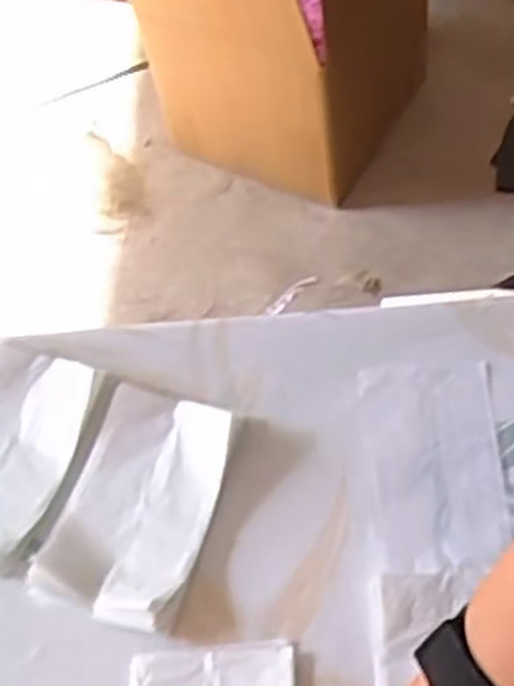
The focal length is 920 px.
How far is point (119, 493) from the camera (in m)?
0.50
